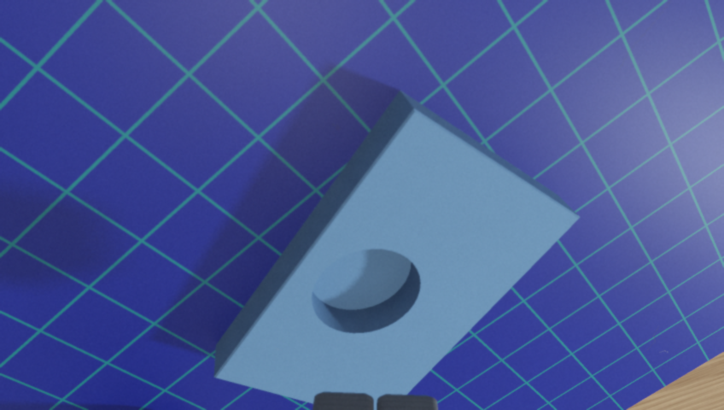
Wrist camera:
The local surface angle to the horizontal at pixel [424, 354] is 0°.
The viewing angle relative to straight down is 34°.
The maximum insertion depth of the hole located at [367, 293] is 0.4 in.
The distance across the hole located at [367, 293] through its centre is 1.2 in.
